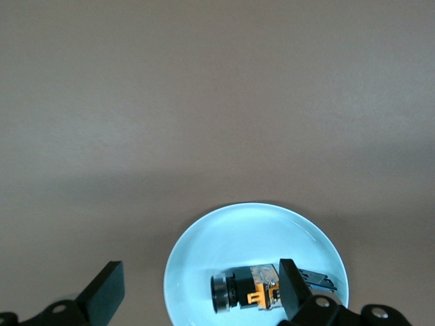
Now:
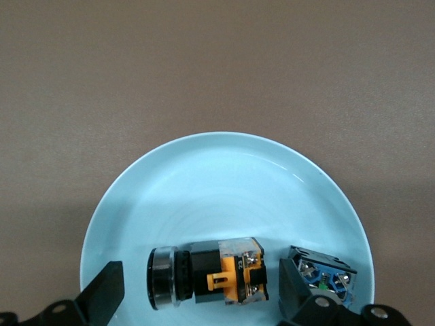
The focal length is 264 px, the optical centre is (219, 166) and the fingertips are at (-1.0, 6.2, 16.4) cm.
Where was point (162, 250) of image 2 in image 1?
[218, 277]
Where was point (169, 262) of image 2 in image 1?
[224, 286]
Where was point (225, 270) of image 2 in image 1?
[257, 291]
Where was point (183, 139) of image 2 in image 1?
[227, 207]
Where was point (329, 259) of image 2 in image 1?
[321, 279]
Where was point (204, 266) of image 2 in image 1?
[245, 288]
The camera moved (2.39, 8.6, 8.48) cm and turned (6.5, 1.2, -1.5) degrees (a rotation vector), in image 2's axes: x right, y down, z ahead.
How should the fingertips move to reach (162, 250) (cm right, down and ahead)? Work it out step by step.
In image 1: (218, 277)
Lens distortion: small
With the camera's turn undone = (218, 277) rotated by (-6.5, -1.2, 1.5) degrees = (209, 314)
Disparity in y = 314 − 250 = 64 px
Pixels from centre = 314 − 166 = 148 px
Depth = (focal length × move down − pixels from centre × move ahead) / disparity = (264 × 8.6 − 148 × 8.48) / 64 = (2270.4 − 1255.04) / 64 = 1015.36 / 64 = 15.9 cm
Right of the camera = (x − centre x) × depth / focal length = (162 − 219) × 15.9 / 264 = -3.4 cm
Down from the camera = (y − centre y) × depth / focal length = (250 − 166) × 15.9 / 264 = 5.1 cm
From the fingertips = (right, down, depth) − fingertips = (-3.4, 5.1, 15.9) − (-1.0, 6.2, 16.4) = (-2.4, -1.1, -0.5) cm
Would closing now pinch that exact spot? maybe
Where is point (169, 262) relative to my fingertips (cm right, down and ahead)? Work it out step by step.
In image 1: (224, 286)
Lens distortion: small
With the camera's turn undone = (224, 286) rotated by (-6.5, -1.2, 1.5) degrees = (215, 324)
Disparity in y = 324 − 262 = 62 px
Pixels from centre = 324 − 166 = 158 px
Depth = (focal length × move down − pixels from centre × move ahead) / disparity = (264 × 8.6 − 158 × 8.48) / 62 = (2270.4 − 1339.84) / 62 = 930.56 / 62 = 15.0 cm
Right of the camera = (x − centre x) × depth / focal length = (169 − 219) × 15.0 / 264 = -2.8 cm
Down from the camera = (y − centre y) × depth / focal length = (262 − 166) × 15.0 / 264 = 5.5 cm
From the fingertips = (right, down, depth) − fingertips = (-2.8, 5.5, 15.0) − (-1.0, 6.2, 16.4) = (-1.8, -0.7, -1.4) cm
Would closing now pinch that exact spot? yes
